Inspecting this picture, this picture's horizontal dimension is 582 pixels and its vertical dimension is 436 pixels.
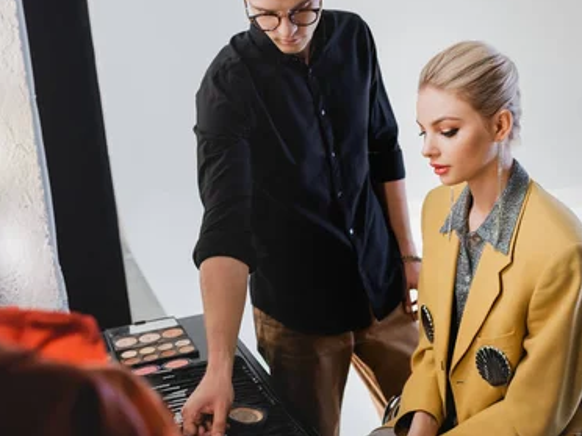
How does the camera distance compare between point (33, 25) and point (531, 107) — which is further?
point (531, 107)

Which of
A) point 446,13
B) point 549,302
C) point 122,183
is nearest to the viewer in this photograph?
point 549,302

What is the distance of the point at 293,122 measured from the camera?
148 cm

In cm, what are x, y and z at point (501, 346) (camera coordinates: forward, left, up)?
(126, -34, -20)

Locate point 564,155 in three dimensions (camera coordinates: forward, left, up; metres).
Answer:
(5.25, -1.80, 0.41)

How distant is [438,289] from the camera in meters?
1.38

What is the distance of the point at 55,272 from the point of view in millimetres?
1541

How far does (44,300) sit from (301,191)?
20.9 inches

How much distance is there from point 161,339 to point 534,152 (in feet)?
14.0

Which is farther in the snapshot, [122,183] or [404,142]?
[404,142]

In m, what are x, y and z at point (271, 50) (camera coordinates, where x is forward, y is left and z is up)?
(1.47, 0.04, 0.31)

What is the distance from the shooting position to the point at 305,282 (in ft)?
5.09

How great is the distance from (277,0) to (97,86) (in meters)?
0.48

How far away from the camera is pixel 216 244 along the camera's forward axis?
1.34 m

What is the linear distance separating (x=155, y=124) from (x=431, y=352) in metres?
2.52

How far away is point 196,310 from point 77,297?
2028 millimetres

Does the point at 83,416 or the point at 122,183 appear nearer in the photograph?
the point at 83,416

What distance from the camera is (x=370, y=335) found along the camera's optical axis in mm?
1620

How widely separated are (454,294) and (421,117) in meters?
0.31

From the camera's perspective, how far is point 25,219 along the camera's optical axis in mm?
1483

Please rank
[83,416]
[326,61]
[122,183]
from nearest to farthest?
[83,416]
[326,61]
[122,183]

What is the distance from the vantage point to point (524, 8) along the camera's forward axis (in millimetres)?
5044

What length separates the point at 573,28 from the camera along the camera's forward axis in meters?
5.11
